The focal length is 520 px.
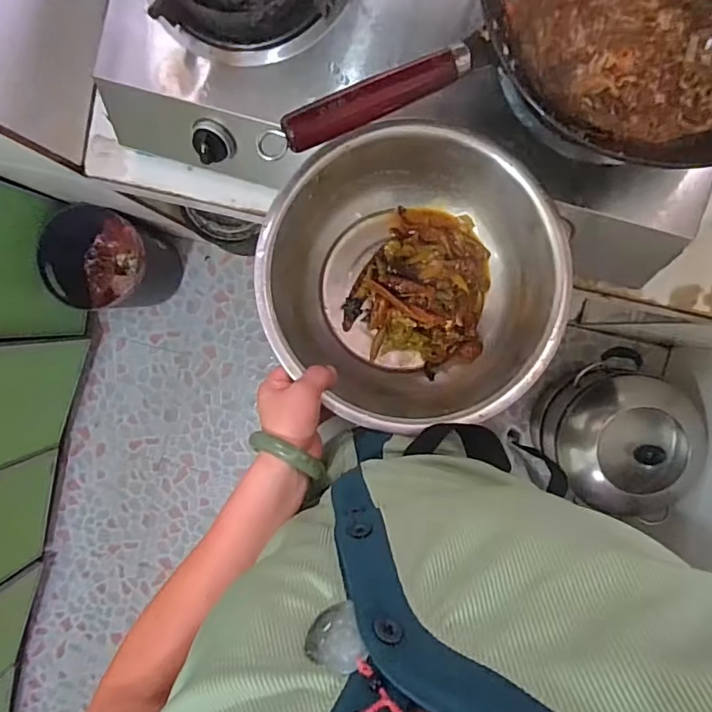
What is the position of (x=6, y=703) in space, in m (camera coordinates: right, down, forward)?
(-0.863, 0.860, 1.238)

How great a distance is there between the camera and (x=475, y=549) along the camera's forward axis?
0.239 m

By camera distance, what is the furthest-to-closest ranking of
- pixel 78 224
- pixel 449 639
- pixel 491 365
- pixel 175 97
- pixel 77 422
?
pixel 77 422 → pixel 78 224 → pixel 175 97 → pixel 491 365 → pixel 449 639

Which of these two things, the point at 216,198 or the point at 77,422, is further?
the point at 77,422

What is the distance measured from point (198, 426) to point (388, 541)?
3.786 ft

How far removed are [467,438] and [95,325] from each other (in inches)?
44.33

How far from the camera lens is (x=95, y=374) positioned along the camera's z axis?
4.216 ft

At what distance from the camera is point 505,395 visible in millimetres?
484

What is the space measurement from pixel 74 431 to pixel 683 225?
1312 mm

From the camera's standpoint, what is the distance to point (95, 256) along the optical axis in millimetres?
1168

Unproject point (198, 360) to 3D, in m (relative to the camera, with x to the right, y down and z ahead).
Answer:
(-0.409, 0.013, 1.326)

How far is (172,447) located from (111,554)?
314 millimetres

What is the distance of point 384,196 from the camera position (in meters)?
0.550

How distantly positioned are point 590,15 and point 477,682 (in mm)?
543

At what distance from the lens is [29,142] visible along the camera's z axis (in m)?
0.636

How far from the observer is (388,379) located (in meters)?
0.551

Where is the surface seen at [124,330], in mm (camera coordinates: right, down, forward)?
(-590, -64, 1302)

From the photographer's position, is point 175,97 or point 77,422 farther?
point 77,422

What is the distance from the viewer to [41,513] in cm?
122.8

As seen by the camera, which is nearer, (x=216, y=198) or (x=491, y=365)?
(x=491, y=365)

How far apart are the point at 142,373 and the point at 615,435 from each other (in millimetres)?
1141

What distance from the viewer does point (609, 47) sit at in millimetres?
480

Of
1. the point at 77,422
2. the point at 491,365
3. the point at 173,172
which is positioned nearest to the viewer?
the point at 491,365
